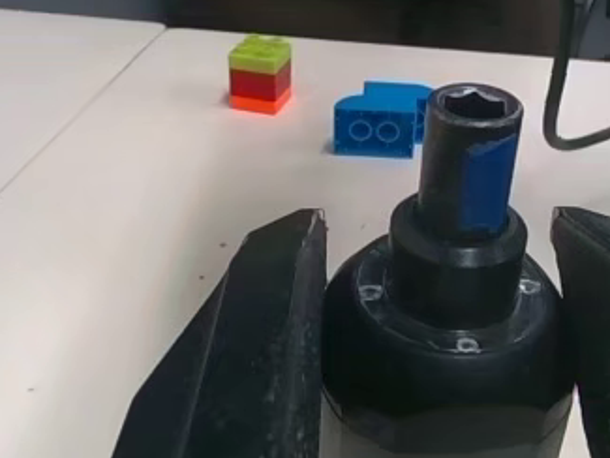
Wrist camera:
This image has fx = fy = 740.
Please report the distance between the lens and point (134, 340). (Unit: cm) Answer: 31.2 centimeters.
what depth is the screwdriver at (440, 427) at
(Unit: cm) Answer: 8.0 centimeters.
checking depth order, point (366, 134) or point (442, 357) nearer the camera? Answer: Point (442, 357).
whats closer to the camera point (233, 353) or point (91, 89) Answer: Point (233, 353).
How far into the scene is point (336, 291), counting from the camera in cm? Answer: 8.9 centimeters.
